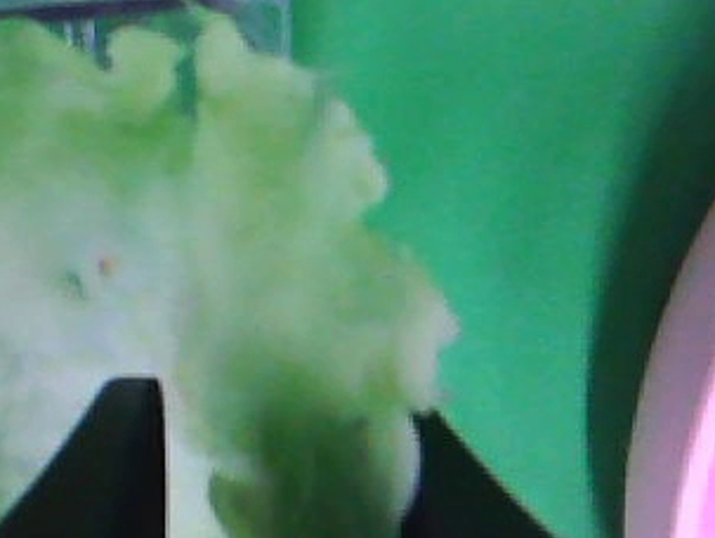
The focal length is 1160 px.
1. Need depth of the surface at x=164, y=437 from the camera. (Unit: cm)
Around 11.7 centimetres.
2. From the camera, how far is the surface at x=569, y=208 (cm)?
Around 18.3 centimetres.
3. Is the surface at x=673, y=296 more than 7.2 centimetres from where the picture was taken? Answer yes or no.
Yes.
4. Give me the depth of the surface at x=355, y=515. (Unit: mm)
Around 104 millimetres.
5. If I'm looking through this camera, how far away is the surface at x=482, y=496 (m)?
Around 0.095 metres.
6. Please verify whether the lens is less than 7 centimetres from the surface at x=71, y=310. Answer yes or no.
No.
